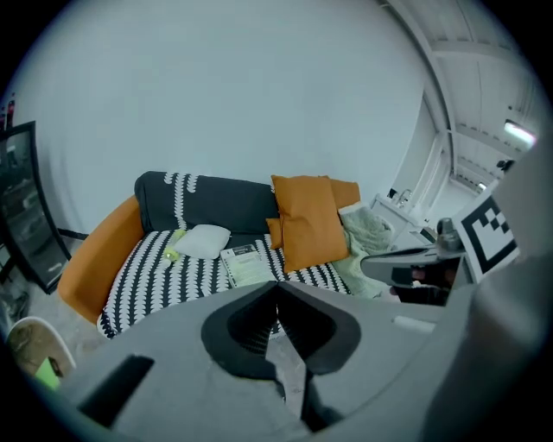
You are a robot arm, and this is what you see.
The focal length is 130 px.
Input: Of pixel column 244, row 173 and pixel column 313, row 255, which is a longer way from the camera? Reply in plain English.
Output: My answer is pixel column 244, row 173.
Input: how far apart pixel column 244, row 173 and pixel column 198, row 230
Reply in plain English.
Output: 390 millimetres
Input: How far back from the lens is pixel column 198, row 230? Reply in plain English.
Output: It's about 551 millimetres away.
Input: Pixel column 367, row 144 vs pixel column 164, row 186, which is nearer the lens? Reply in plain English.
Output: The nearer one is pixel column 164, row 186.
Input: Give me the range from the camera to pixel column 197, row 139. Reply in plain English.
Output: Its depth is about 542 millimetres.
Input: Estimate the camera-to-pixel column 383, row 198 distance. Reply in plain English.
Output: Depth: 1155 millimetres.
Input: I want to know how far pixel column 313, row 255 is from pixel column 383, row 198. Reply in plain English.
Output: Straight line: 1175 millimetres.
